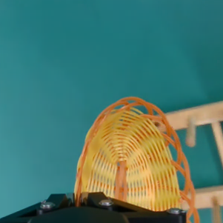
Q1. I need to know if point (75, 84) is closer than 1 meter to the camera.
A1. yes

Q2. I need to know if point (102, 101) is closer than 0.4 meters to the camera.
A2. no

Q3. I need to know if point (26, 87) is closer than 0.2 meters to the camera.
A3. no

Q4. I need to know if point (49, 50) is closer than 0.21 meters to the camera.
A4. no

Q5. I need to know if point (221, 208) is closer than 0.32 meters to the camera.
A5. no

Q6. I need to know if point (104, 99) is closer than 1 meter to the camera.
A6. yes

